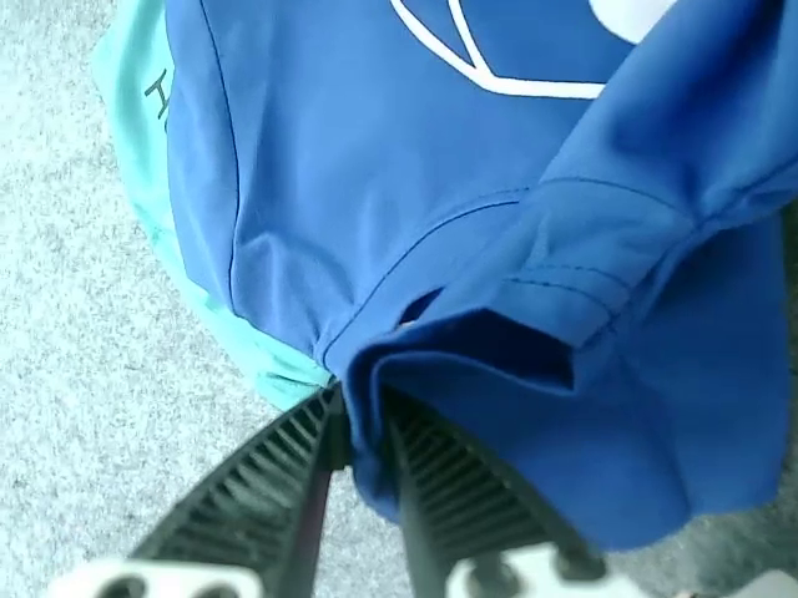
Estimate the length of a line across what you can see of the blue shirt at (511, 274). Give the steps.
Physical span: about 20.0 cm
Edge pixels: (190, 274), (782, 274)
Apparent span = 782 - 190 = 592 px
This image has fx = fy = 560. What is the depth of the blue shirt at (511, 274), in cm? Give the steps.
Depth = focal length * physical span / apparent span = 560 * 20.0 / 592 = 18.9 cm
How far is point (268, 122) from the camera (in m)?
0.207
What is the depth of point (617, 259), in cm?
11.8
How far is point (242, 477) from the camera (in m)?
0.096
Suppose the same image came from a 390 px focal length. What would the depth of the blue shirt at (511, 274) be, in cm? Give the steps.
Depth = focal length * physical span / apparent span = 390 * 20.0 / 592 = 13.2 cm
